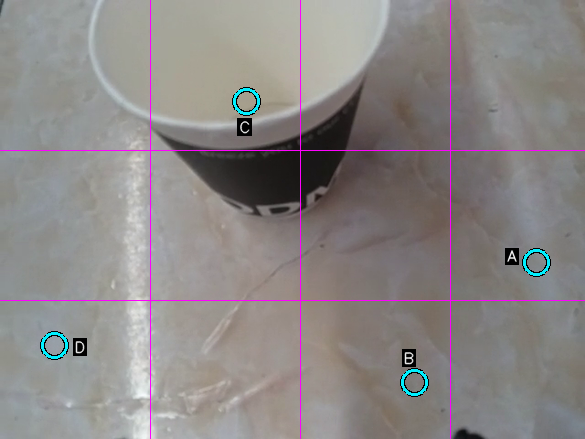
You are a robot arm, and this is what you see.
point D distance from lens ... 8 inches
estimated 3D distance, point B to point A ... 3 inches
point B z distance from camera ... 7 inches
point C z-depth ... 9 inches
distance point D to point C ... 6 inches
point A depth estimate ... 8 inches
